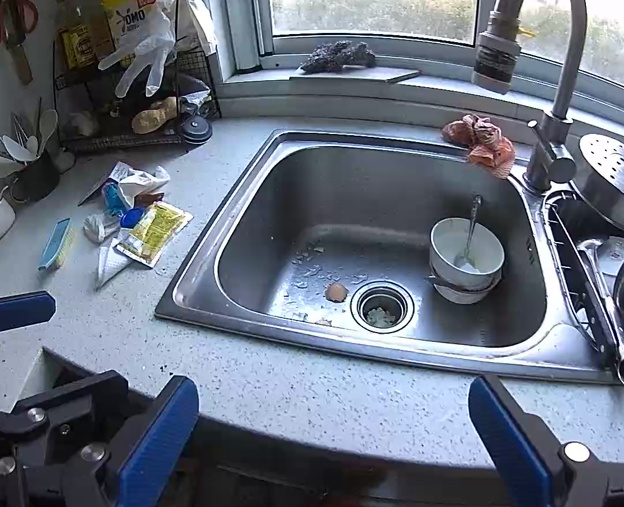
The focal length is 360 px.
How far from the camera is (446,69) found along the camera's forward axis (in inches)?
23.08

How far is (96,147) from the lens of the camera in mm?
650

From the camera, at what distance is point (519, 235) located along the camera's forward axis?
453mm

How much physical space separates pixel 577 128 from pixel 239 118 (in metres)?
0.67

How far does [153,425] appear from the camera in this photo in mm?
80

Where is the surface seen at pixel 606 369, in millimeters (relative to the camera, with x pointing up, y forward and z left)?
(-110, 244, -291)

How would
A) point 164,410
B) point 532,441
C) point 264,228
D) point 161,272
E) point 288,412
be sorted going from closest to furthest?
point 532,441
point 164,410
point 288,412
point 161,272
point 264,228

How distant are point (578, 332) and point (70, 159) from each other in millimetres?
955

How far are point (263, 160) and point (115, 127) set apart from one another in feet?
1.16

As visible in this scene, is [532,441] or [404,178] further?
[404,178]

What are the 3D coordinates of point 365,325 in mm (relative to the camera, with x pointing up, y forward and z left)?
(-114, 549, -84)

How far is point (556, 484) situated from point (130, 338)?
373mm

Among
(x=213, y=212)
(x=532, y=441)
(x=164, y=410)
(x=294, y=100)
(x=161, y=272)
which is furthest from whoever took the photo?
(x=294, y=100)

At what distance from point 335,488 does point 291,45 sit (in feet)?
3.30

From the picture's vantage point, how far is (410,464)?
23.1 centimetres

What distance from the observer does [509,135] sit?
1.840ft

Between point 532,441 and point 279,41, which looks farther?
point 279,41

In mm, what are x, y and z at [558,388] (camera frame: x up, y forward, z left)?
(-120, 247, -224)

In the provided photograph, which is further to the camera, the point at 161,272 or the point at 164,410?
the point at 161,272

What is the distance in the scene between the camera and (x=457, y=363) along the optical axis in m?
0.28

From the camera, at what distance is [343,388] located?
27.9 cm

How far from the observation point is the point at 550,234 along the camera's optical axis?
0.39 m

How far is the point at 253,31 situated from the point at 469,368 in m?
0.71
